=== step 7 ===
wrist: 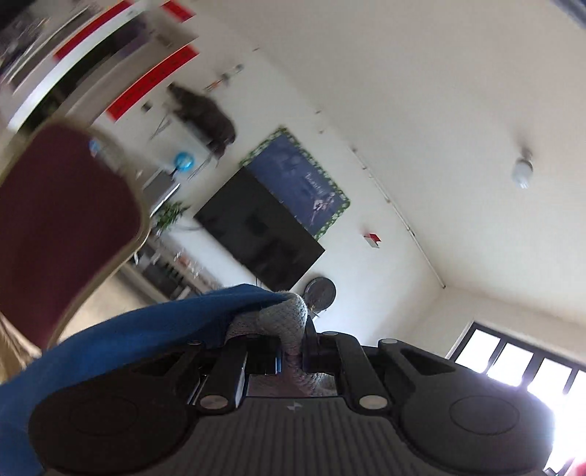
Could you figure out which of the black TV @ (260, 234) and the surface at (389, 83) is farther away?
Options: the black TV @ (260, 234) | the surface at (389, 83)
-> the black TV @ (260, 234)
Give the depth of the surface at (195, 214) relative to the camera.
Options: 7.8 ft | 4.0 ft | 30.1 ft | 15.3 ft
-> 7.8 ft
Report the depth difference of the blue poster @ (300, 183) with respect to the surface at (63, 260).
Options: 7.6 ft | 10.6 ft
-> 7.6 ft
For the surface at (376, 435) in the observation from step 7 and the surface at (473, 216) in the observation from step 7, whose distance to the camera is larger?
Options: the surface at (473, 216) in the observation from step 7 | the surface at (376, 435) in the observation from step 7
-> the surface at (473, 216) in the observation from step 7
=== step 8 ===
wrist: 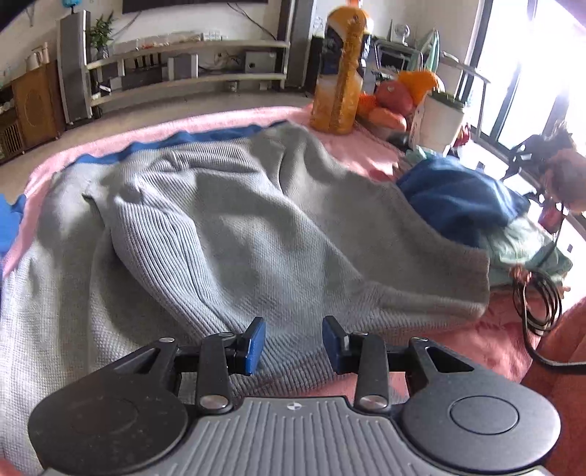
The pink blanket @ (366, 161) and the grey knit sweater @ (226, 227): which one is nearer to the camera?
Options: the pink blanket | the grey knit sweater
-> the grey knit sweater
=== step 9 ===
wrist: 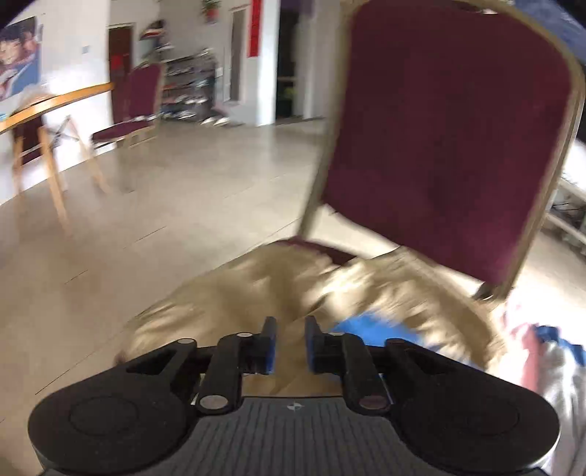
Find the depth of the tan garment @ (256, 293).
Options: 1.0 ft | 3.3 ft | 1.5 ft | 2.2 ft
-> 1.0 ft
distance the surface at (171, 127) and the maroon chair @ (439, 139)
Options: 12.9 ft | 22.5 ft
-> 12.9 ft
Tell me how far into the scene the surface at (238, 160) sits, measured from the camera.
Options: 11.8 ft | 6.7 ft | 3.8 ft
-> 6.7 ft
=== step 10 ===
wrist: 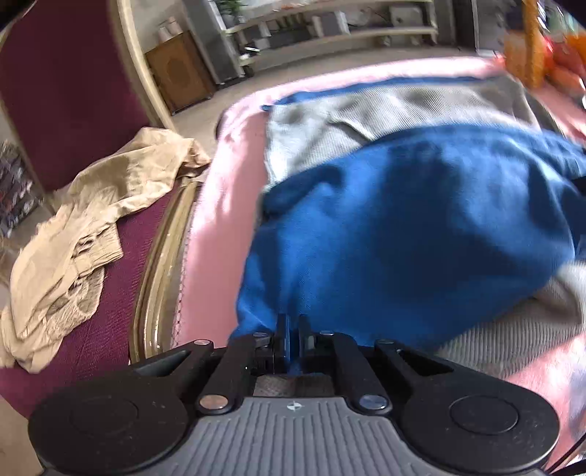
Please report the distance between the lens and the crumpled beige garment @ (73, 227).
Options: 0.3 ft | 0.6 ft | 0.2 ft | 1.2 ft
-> 0.6 ft
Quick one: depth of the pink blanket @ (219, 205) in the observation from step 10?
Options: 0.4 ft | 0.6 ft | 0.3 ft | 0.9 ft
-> 0.9 ft
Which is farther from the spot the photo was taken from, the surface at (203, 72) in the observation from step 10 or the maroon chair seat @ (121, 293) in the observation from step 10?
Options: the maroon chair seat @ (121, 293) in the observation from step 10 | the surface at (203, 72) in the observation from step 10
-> the surface at (203, 72) in the observation from step 10
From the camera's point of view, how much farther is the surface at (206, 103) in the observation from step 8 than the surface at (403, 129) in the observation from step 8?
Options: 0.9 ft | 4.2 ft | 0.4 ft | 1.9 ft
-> 4.2 ft
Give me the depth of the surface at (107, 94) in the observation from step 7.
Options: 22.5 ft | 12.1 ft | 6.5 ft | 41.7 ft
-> 6.5 ft
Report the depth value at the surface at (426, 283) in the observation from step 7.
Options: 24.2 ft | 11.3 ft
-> 11.3 ft
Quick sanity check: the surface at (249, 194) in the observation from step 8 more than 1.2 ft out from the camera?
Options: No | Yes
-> No
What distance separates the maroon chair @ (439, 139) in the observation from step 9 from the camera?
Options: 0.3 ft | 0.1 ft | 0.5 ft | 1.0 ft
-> 1.0 ft
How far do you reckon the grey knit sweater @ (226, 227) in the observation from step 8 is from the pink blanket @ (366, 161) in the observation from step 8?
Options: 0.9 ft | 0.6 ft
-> 0.9 ft
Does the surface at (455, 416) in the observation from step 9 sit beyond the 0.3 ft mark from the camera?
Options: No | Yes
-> No
